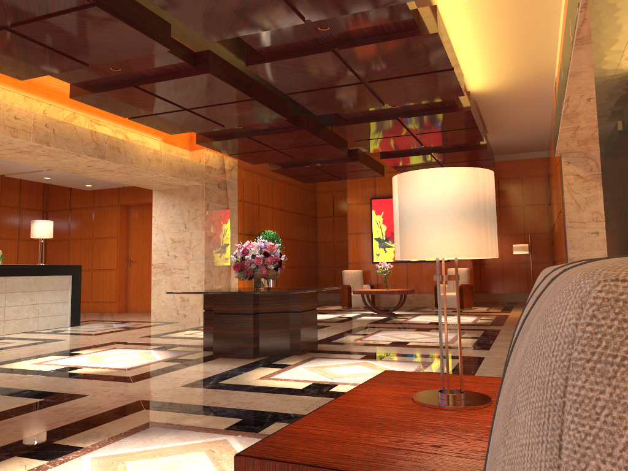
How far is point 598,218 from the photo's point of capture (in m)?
8.31

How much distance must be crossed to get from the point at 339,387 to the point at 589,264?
4.37 meters

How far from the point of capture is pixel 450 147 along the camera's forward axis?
35.8ft

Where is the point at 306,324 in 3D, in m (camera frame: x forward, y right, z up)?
(6.40, -0.09, -1.30)

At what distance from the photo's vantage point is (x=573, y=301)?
0.24 m

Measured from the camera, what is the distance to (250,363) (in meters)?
5.70

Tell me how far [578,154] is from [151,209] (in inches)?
382

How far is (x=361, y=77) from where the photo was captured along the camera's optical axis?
6671 mm

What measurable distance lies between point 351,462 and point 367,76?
5826 mm

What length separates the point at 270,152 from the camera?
34.9 ft

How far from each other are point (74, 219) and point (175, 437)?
40.0ft

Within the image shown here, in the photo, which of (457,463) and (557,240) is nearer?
(457,463)

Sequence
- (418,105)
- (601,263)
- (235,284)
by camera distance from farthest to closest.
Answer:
(235,284) > (418,105) > (601,263)

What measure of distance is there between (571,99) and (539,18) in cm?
184

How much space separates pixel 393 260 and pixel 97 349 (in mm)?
8705

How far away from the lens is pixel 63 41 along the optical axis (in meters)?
5.42

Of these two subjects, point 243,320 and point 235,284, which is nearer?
point 243,320

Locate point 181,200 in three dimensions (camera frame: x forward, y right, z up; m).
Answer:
(11.26, -2.74, 0.27)

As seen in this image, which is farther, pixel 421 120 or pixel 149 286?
pixel 149 286

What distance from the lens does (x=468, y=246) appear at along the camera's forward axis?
165 cm

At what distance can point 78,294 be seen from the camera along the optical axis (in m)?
10.3

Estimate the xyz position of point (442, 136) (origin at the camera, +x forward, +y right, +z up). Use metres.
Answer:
(9.59, 2.27, 1.36)

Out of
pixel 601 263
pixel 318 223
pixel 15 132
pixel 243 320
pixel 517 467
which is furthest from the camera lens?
pixel 318 223
